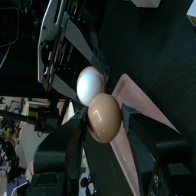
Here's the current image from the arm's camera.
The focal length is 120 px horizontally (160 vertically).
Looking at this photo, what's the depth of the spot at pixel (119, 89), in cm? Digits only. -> 33.3
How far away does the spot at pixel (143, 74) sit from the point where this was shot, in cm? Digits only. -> 28.4
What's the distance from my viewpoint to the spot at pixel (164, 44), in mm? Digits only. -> 249
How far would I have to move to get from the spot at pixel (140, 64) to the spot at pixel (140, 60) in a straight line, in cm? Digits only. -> 0.7
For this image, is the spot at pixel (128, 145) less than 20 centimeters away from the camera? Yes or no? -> no
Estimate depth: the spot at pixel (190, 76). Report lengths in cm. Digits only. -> 20.5
